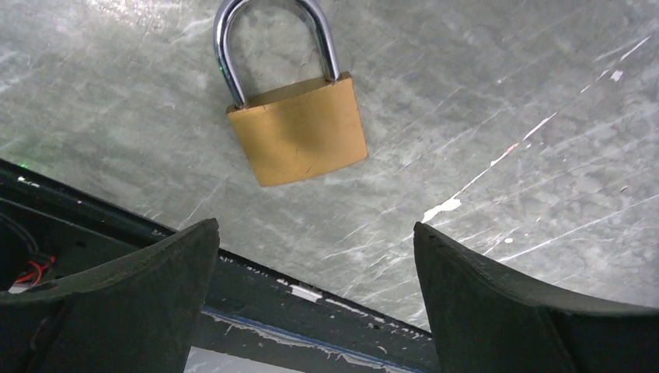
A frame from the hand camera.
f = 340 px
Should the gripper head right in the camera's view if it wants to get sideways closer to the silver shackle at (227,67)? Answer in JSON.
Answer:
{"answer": "no"}
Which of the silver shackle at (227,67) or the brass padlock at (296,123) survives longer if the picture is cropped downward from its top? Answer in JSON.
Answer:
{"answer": "the brass padlock"}
